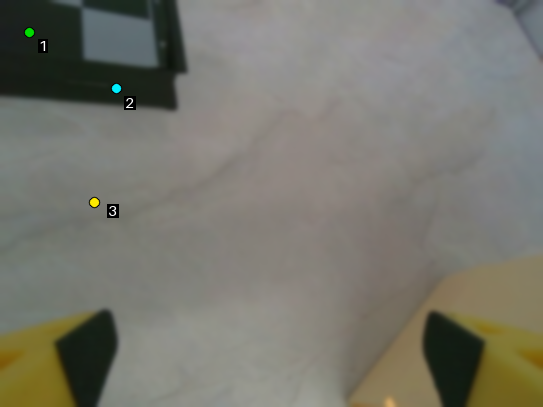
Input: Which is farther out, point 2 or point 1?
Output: Point 2
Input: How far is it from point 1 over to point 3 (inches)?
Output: Approx. 3.9 in
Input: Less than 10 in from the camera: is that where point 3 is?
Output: Yes
